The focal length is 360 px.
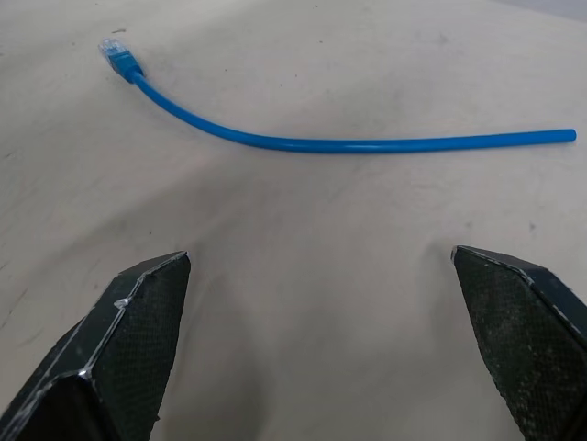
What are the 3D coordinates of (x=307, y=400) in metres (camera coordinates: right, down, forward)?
(0.005, 0.044, 0.088)

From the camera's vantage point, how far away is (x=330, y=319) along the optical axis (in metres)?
0.10

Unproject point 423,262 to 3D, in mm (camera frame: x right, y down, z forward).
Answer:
(41, 13, 109)

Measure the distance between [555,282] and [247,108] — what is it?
0.13 meters

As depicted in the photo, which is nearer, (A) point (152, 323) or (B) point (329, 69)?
(A) point (152, 323)

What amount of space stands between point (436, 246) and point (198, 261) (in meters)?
0.07

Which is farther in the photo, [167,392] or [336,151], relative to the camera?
[336,151]

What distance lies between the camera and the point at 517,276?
0.232ft

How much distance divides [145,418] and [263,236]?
61 mm

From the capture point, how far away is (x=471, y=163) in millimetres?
132

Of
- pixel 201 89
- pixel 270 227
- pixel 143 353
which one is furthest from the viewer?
pixel 201 89

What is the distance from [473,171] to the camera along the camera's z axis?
0.13 m

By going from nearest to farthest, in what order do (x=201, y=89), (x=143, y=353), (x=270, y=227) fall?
(x=143, y=353)
(x=270, y=227)
(x=201, y=89)

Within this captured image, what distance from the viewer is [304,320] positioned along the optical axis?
0.10 metres

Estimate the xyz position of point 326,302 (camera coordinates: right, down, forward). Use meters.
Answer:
(0.011, 0.023, 0.102)

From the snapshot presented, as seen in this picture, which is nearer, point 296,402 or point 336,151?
point 296,402

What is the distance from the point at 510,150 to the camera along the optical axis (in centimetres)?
13.5

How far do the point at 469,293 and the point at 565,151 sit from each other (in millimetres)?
85

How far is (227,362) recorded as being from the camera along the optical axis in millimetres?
93

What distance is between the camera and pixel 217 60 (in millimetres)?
184

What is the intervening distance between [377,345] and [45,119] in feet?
0.55

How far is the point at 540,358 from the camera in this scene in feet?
0.22

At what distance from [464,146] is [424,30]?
90mm
